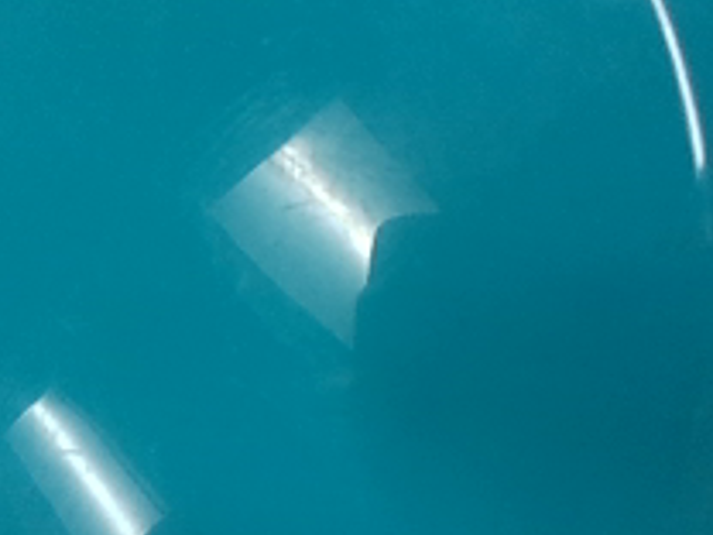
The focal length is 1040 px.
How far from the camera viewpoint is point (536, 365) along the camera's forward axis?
110 mm

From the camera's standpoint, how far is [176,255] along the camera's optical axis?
4.98 inches

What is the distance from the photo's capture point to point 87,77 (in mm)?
129

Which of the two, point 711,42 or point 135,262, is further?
point 135,262

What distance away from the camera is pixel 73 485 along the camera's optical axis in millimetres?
135

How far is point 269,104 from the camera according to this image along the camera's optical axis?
0.12 m

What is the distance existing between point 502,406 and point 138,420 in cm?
4.7

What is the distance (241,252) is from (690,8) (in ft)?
0.18

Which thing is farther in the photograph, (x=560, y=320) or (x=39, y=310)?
(x=39, y=310)

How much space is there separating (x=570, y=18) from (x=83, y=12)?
0.06 metres

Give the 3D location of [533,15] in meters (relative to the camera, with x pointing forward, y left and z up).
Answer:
(0.107, -0.018, 0.025)

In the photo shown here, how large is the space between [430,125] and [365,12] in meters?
0.01

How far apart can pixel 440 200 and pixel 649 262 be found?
0.02 metres

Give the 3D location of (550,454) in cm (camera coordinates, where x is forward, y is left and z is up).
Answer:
(11.0, -2.0, -2.0)

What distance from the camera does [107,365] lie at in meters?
0.13

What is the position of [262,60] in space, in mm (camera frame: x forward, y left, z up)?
(120, 11, 23)

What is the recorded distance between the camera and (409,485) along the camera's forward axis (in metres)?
0.12

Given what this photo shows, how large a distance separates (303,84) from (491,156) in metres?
0.02

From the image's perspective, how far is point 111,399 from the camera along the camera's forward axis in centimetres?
13.2

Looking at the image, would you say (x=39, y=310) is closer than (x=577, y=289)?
No

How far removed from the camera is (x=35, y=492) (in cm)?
13.7
